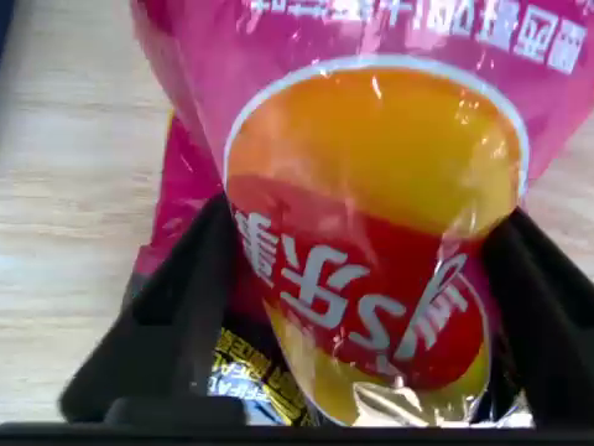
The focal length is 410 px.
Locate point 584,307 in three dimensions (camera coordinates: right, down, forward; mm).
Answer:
(61, 18, 80)

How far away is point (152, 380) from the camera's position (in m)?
0.07

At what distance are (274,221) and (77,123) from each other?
101 mm

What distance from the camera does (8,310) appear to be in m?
0.15

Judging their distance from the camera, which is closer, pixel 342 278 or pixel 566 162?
pixel 342 278

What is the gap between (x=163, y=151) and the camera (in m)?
0.14

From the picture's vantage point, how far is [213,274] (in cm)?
10.0

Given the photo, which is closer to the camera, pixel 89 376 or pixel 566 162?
pixel 89 376

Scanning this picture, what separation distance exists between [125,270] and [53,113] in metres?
0.06

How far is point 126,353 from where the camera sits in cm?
7.6

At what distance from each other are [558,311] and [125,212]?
0.442 ft

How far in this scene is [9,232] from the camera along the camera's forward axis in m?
0.15

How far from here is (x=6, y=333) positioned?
0.15 m

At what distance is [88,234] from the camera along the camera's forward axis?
147 mm

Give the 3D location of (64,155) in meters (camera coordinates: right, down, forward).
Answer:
(-0.079, -0.023, 0.144)

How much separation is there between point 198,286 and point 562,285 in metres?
0.08

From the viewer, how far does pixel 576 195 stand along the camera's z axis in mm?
155

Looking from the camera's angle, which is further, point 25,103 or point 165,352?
point 25,103

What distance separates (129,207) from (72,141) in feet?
0.10

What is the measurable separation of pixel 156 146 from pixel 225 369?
8.0cm

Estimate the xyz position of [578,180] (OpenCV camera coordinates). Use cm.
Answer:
(11.5, -1.7, 15.4)
